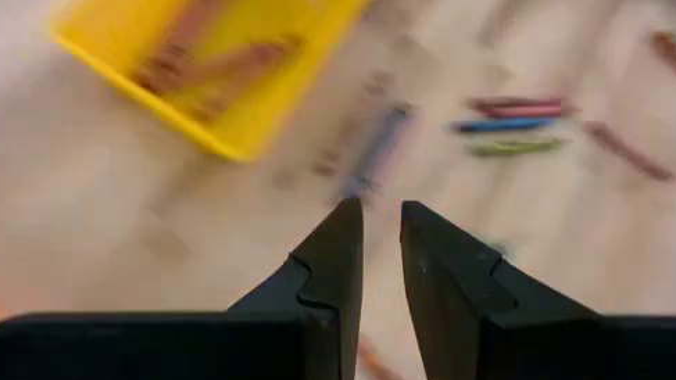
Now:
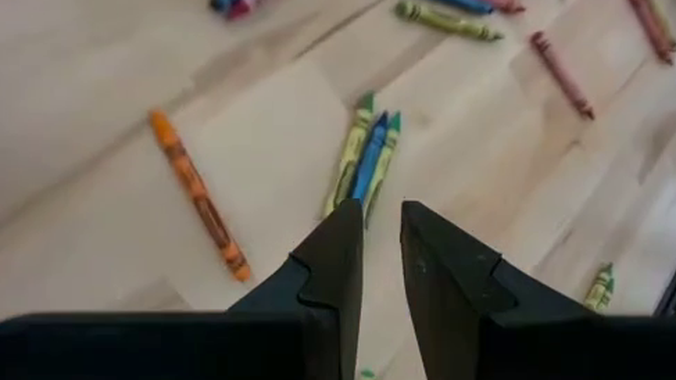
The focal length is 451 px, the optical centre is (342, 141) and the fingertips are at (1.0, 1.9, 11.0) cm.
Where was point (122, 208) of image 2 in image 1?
out of view
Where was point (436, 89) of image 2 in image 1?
[524, 207]
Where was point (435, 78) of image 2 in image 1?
[520, 198]
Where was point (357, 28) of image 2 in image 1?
[448, 181]
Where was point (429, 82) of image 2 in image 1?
[517, 203]
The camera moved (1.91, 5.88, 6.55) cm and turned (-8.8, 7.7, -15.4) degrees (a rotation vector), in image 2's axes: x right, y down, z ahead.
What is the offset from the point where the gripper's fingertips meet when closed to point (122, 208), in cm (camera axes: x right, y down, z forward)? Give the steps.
In image 1: out of view, so can't triangulate
Depth ≈ 19.9 cm
Right of the camera = (x - centre x) × depth / focal length = (122 - 342) × 19.9 / 451 = -9.7 cm
Down from the camera = (y - centre y) × depth / focal length = (208 - 141) × 19.9 / 451 = 3.0 cm
Offset = (right, down, depth) - fingertips = (-9.7, 3.0, 19.9) - (1.0, 1.9, 11.0) = (-10.7, 1.1, 8.9) cm
Would the fingertips close on that exact spot? no
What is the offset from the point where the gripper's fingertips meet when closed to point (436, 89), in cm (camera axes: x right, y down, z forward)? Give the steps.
In image 1: (524, 207)
Lens distortion: small
Corrected for the turn = (524, 207) rotated by (8.8, -7.7, 15.4) degrees = (442, 172)
Shift in y = 172 - 89 = 83 px
Pixels from centre = 172 - 141 = 31 px
Depth = (focal length × move down - pixels from centre × move ahead) / shift = (451 × 5.88 - 31 × 6.55) / 83 = (2651.88 - 203.05) / 83 = 2448.83 / 83 = 29.5 cm
Right of the camera = (x - centre x) × depth / focal length = (436 - 342) × 29.5 / 451 = 6.1 cm
Down from the camera = (y - centre y) × depth / focal length = (89 - 141) × 29.5 / 451 = -3.4 cm
Offset = (right, down, depth) - fingertips = (6.1, -3.4, 29.5) - (1.0, 1.9, 11.0) = (5.1, -5.3, 18.5) cm
Would the fingertips close on that exact spot? no
